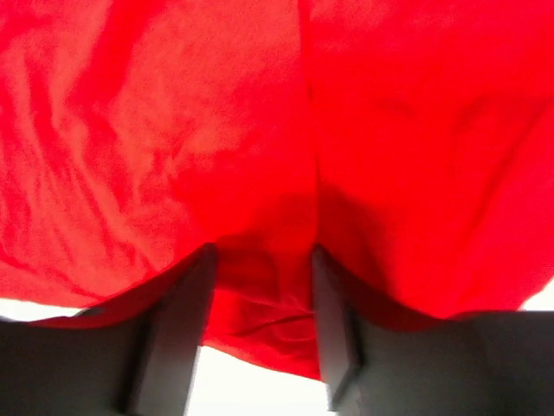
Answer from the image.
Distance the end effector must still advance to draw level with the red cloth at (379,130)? 24 millimetres
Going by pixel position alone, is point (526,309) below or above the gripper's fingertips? below
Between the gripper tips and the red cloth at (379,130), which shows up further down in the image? the gripper tips
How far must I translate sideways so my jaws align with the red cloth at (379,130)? right 45 millimetres
